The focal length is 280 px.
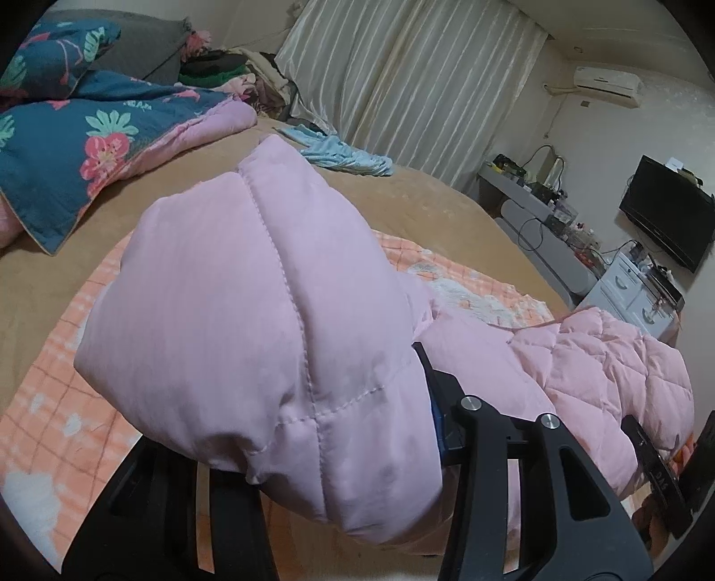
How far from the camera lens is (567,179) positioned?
1797mm

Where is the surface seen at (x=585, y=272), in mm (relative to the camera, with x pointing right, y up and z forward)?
(1356, 73, 1221)

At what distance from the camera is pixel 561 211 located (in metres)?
1.763

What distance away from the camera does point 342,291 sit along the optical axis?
6.6cm

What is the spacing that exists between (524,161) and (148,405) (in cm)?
329.8

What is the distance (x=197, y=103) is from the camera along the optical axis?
68.8 cm

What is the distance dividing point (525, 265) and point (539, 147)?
220.5 centimetres

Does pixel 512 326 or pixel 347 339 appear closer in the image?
pixel 347 339

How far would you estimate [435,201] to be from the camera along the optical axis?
3.599 feet

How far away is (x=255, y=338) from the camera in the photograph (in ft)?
0.187

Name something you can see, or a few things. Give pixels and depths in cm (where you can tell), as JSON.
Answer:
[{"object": "wall TV", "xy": [666, 214]}, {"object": "tan sheet", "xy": [424, 211], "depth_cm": 91.0}, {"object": "light blue garment", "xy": [345, 155], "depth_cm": 96.1}, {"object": "pink quilted puffer jacket", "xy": [250, 313], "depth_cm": 5.8}, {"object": "blue floral quilt", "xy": [81, 147]}, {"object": "orange checked blanket", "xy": [58, 403]}]

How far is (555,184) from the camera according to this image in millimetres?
1919

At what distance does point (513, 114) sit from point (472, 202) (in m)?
1.739

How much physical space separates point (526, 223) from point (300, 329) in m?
2.205

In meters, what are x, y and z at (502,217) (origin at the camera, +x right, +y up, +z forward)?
(1.249, 0.579, 2.091)

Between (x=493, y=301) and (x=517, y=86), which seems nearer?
(x=493, y=301)

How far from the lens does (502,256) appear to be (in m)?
0.904

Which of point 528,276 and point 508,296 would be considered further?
point 528,276
